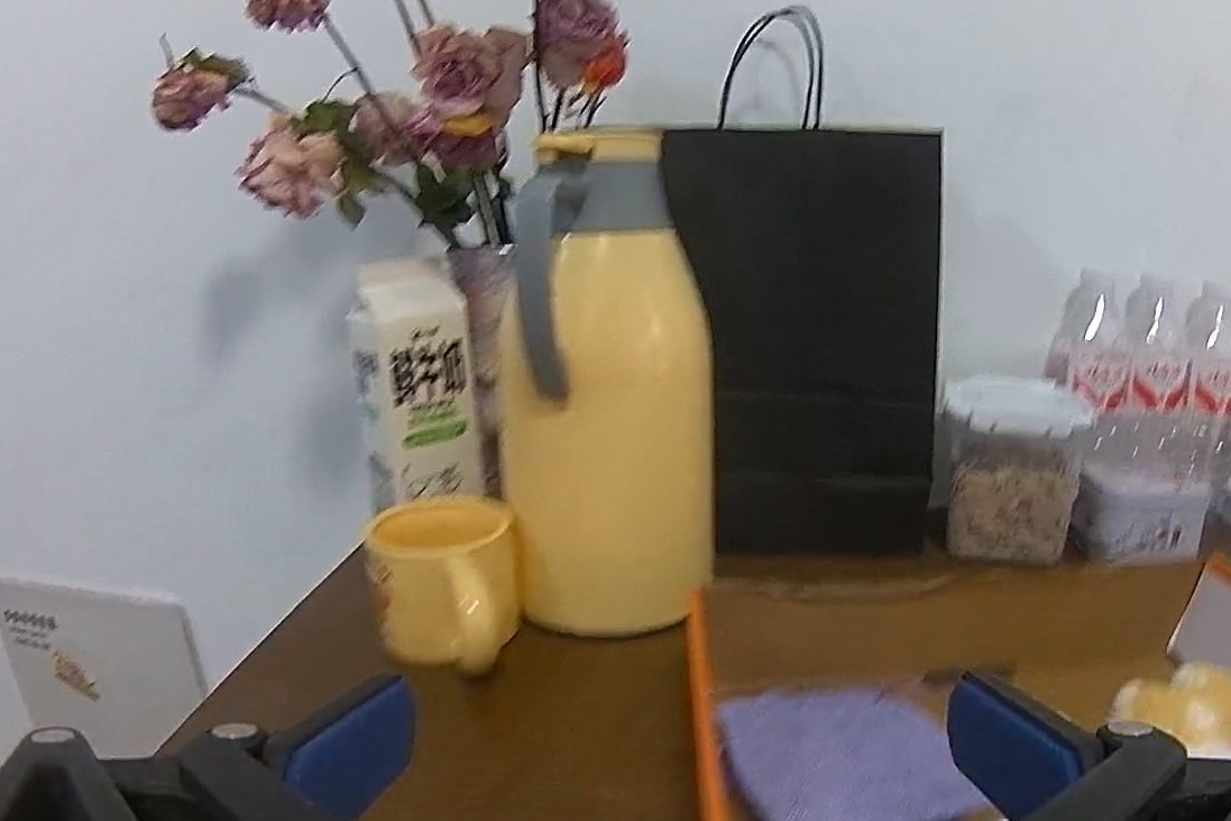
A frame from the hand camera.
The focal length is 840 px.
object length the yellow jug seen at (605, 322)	315 mm
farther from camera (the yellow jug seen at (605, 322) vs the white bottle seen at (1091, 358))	the white bottle
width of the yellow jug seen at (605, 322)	132 mm
